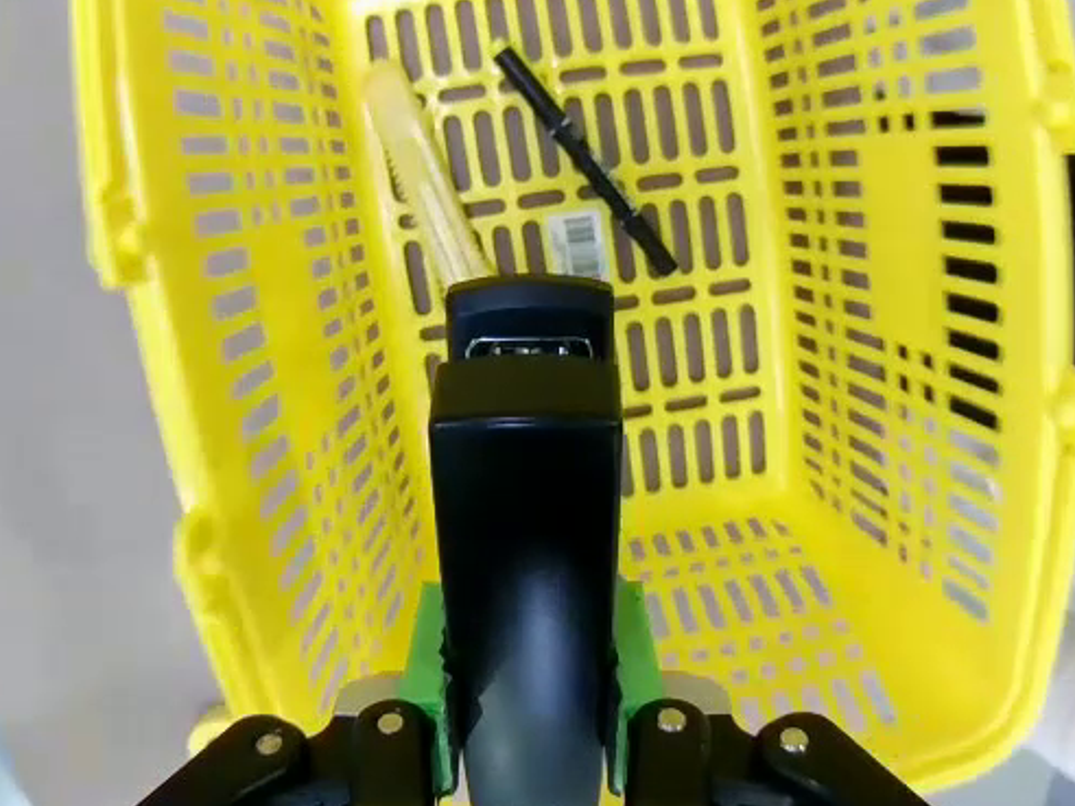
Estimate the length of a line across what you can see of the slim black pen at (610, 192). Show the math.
True size ≈ 11.0 cm
Opposite edges: (500, 51), (672, 272)
Size in the image = √((672 − 500)² + (272 − 51)²) = 280 px
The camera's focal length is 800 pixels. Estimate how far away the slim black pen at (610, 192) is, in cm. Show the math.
Distance = focal length × true size / size in the image = 800 × 11.0 / 280 = 31.4 cm
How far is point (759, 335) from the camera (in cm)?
32.4
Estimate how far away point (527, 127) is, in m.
0.304
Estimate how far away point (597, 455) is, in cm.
11.5
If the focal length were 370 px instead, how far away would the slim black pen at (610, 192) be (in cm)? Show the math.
Distance = focal length × true size / size in the image = 370 × 11.0 / 280 = 14.5 cm
